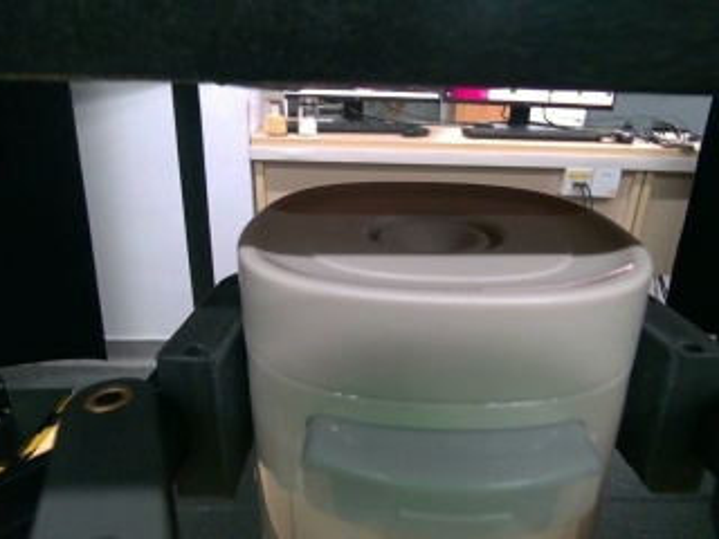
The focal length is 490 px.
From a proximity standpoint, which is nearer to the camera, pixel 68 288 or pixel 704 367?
pixel 704 367

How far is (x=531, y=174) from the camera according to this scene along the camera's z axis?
1.506m

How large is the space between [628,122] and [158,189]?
1645 millimetres

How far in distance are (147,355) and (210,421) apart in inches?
68.19

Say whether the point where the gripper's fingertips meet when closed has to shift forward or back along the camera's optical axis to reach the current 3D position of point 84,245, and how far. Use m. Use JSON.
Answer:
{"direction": "forward", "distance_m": 1.211}

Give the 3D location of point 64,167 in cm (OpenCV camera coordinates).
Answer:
(-75.0, -26.0, 124.7)

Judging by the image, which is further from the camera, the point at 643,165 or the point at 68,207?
the point at 643,165

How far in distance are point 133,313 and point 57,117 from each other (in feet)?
2.096

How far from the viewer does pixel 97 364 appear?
1.518 metres

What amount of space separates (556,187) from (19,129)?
1491 mm

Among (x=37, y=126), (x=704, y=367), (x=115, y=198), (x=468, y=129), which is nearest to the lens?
(x=704, y=367)

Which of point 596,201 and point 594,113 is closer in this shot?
point 596,201

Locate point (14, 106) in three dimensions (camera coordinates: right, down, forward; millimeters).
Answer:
(-824, -389, 1173)

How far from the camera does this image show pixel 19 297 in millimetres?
1331

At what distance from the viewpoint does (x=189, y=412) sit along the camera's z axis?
74mm

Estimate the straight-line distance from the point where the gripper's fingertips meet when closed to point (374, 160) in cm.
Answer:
139.4

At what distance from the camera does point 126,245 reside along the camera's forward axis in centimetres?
150.3

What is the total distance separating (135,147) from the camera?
4.614 feet

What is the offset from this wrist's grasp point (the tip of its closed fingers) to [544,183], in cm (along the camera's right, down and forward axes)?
(57.1, -27.9, 140.6)

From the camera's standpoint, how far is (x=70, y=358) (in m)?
1.434

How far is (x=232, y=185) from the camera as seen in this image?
1476mm

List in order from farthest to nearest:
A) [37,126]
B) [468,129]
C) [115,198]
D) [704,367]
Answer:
[468,129]
[115,198]
[37,126]
[704,367]

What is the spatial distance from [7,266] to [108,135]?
1.441 ft

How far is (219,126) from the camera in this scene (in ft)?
4.631

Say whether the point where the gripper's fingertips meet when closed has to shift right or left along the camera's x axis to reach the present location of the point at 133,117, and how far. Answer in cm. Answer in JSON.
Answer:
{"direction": "left", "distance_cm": 64.6}

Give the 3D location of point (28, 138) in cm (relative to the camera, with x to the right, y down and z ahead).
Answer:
(-81.3, -32.3, 120.4)

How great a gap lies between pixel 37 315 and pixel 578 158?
5.353ft
